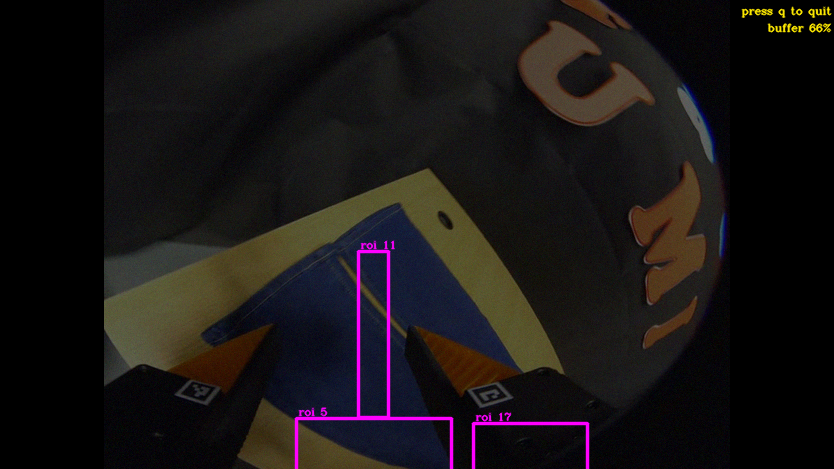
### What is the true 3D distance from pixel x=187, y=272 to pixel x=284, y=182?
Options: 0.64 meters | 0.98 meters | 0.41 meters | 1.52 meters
0.64 meters

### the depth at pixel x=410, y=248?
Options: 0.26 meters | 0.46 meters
0.46 meters

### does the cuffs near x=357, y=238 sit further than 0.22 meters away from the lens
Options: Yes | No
Yes

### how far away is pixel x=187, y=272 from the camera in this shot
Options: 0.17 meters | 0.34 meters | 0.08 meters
0.17 meters

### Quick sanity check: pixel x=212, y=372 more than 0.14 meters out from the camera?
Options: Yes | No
No

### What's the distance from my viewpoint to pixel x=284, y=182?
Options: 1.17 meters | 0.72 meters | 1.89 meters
0.72 meters

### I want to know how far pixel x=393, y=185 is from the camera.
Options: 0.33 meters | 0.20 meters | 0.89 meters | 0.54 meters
0.54 meters

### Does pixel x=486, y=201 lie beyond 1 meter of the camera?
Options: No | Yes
No

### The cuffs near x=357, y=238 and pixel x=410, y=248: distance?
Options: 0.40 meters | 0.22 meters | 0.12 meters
0.12 meters

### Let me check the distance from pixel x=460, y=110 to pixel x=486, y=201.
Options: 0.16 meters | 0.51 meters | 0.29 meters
0.29 meters

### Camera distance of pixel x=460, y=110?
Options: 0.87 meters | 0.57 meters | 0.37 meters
0.57 meters

